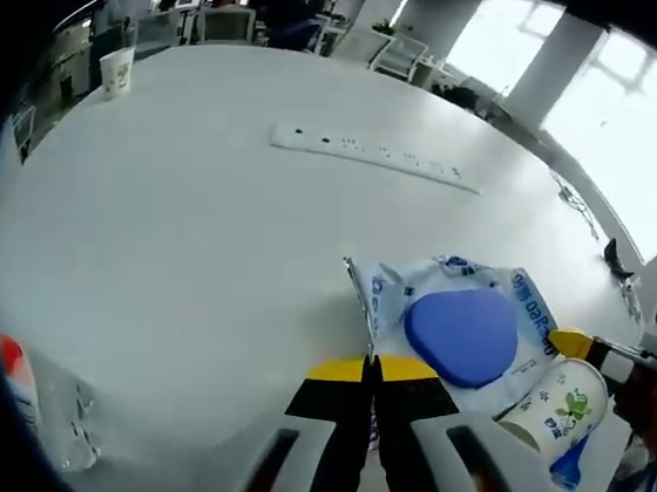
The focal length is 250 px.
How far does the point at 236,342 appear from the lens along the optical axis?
121mm

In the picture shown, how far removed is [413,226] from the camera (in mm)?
216

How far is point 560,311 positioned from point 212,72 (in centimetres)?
68.5

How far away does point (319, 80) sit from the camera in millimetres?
419

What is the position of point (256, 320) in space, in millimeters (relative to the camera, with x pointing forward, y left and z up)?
(131, 41, -41)

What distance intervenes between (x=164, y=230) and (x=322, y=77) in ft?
1.492

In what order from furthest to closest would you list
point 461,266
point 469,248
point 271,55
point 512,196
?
point 271,55, point 512,196, point 469,248, point 461,266

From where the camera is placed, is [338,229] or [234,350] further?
[338,229]

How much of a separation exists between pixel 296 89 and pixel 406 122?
7.97 inches

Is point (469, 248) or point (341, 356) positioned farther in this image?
point (469, 248)

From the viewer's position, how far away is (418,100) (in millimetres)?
552

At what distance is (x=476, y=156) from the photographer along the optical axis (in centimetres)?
41.3

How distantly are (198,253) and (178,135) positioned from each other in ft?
0.521

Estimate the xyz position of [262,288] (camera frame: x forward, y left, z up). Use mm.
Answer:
(144, 40, -25)

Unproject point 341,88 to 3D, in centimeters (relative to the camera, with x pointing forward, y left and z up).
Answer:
(41.6, -1.6, 30.8)

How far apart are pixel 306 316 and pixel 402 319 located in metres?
0.058

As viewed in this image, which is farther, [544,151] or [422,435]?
[544,151]

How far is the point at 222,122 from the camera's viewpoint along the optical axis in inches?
9.51

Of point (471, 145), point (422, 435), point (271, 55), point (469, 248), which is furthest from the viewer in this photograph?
point (271, 55)

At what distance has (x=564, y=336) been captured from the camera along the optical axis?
0.420 ft

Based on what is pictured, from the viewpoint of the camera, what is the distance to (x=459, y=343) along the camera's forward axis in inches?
5.28

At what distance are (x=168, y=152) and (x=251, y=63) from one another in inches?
14.79

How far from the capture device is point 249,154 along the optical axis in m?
0.217
